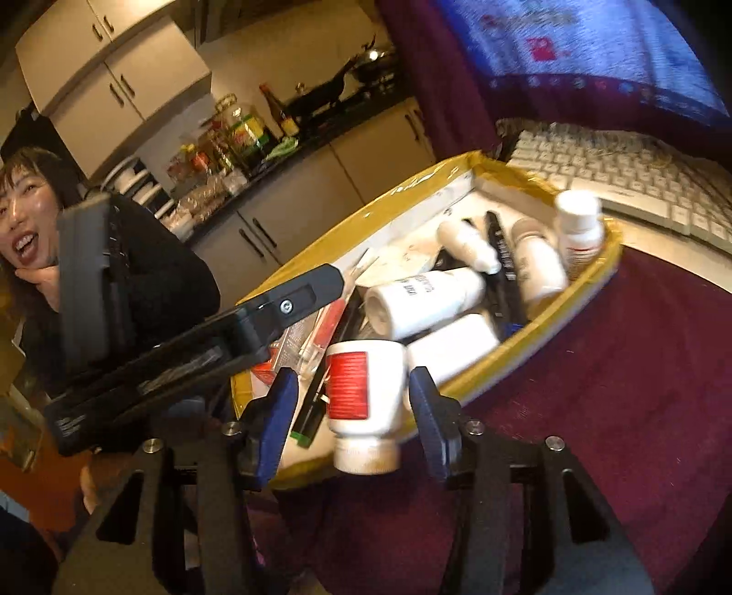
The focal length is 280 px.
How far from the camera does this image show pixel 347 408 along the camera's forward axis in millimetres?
115

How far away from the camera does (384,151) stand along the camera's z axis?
95.3 cm

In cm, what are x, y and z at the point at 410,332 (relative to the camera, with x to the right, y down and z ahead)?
(3.2, 1.7, 15.3)

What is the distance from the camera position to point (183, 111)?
90.3cm

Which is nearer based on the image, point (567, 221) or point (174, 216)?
point (567, 221)

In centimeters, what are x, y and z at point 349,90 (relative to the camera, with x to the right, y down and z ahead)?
(-1.8, -100.2, 107.5)

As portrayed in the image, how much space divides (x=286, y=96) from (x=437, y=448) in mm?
1362

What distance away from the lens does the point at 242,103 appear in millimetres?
821

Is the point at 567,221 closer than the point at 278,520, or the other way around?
the point at 567,221

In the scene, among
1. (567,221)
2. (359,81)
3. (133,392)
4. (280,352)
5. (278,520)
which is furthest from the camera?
(359,81)

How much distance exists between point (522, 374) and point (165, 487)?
175mm

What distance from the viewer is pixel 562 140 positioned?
20.2 cm

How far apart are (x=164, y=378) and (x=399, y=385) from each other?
9.6 centimetres

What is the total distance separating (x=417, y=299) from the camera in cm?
15.1

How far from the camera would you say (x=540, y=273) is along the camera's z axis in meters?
0.140

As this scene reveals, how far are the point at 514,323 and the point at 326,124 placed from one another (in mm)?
1038

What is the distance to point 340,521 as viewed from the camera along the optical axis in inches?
5.21

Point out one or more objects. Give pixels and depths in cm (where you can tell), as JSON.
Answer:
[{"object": "red label", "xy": [362, 403], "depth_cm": 11.5}, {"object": "maroon cloth", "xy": [618, 389]}, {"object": "white keyboard", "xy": [618, 179]}]
